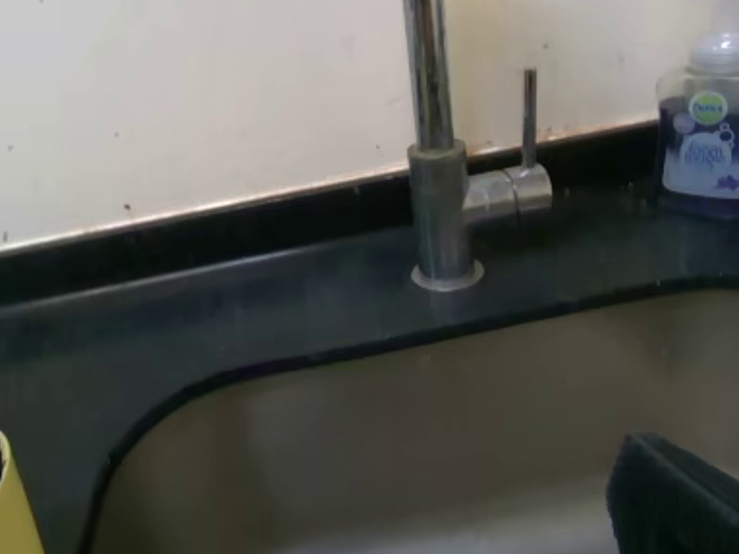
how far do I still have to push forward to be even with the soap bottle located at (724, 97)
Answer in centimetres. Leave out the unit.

34.2

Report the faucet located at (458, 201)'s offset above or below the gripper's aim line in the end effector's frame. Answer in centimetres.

9.7 down

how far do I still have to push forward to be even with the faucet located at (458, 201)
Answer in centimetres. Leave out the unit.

29.1

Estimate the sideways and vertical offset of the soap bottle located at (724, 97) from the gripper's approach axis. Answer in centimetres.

27.1 right and 4.3 down

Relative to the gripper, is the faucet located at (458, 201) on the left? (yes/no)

no

